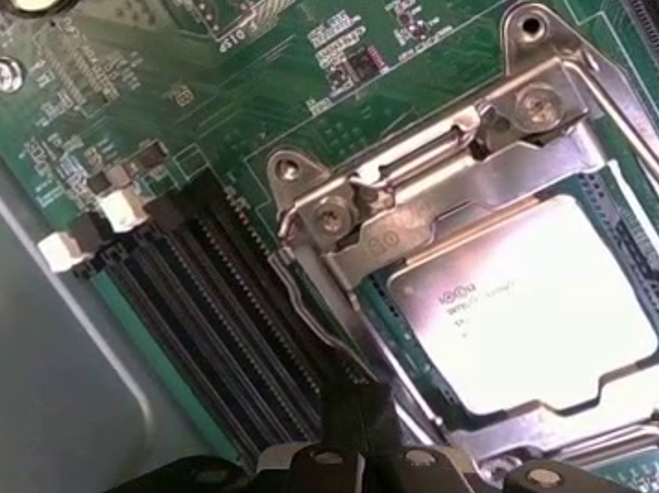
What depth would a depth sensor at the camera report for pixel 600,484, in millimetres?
104 millimetres.
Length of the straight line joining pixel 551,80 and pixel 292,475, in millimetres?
80 millimetres.
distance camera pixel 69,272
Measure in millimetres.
175 millimetres.
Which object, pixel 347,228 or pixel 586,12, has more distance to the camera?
Pixel 347,228.
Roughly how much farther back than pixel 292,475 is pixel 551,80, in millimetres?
24 millimetres.
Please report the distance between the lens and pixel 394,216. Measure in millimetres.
145 millimetres.
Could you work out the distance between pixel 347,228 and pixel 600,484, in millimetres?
67 millimetres.
